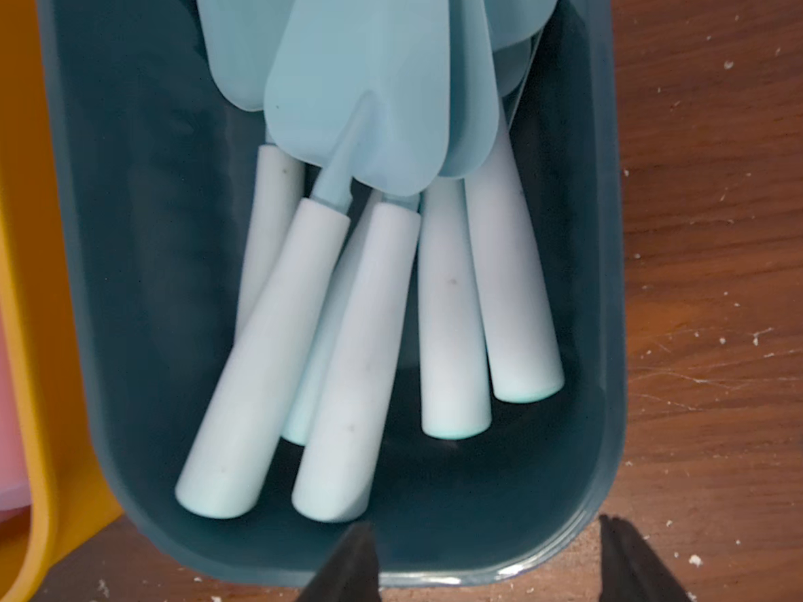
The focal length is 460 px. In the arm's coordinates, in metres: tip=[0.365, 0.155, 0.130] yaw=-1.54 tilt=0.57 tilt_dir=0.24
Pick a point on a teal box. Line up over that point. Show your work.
Teal box: at (119, 234)
Where the gripper would land: (502, 443)
Gap right in the image: about -0.125 m
Gap up in the image: about 0.072 m
Image right, in the arm's axes = (cos(yaw), sin(yaw)) = (cos(-1.54), sin(-1.54)) = (0.031, -1.000)
Image up, in the arm's axes = (-sin(yaw), cos(yaw)) = (1.000, 0.031)
Move = gap right * image right + gap up * image up = -0.125 * (0.031, -1.000) + 0.072 * (1.000, 0.031) = (0.068, 0.127) m
Goal = tip + move = (0.365, 0.155) + (0.068, 0.127) = (0.433, 0.282) m
Length of the move = sqrt(0.068^2 + 0.127^2) = 0.144 m
Lined up already (within 0.02 m)? 0.144 >= 0.02, so no
